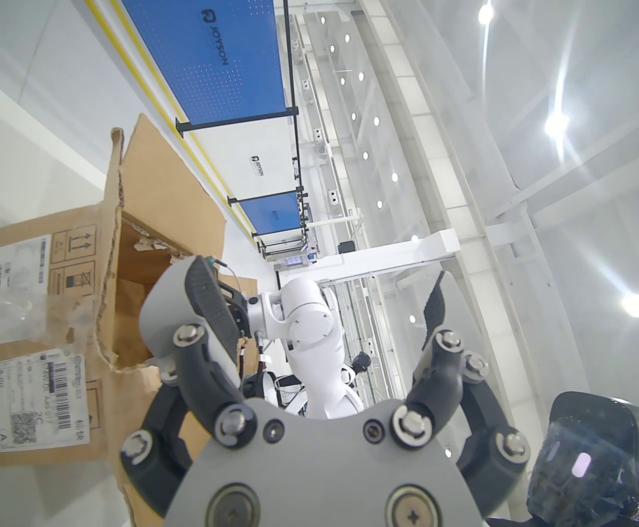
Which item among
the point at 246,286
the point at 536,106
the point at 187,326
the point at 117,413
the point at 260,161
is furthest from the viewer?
the point at 536,106

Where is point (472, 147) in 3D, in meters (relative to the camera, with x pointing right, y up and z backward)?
(3.025, 2.393, -4.793)

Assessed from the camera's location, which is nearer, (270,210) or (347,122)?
(270,210)

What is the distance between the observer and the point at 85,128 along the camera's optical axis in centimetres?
111.0

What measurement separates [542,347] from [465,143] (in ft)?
14.255

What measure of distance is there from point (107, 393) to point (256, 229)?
14.688 feet

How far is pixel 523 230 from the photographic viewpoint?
168.40 inches

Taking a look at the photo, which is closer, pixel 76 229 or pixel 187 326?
pixel 187 326

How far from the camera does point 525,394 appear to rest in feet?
13.923

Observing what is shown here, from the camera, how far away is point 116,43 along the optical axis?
138.5 cm

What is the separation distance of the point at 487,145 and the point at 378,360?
609.2 centimetres

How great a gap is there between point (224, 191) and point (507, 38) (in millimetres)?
5269

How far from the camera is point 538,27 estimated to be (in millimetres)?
3059

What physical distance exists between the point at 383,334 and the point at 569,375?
430.2 cm

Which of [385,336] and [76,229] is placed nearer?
[76,229]

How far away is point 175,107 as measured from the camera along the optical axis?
204.4cm

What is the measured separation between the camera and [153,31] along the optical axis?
1453 mm

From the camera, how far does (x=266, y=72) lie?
6.226 feet

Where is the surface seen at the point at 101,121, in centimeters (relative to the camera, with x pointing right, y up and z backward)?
(-124.5, 79.3, -122.8)

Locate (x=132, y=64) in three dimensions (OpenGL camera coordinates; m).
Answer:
(-1.360, 1.402, -1.533)

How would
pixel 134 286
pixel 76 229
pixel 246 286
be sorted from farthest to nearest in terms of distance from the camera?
pixel 246 286 → pixel 134 286 → pixel 76 229

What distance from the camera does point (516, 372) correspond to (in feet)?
14.167

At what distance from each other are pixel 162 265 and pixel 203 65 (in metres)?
2.129
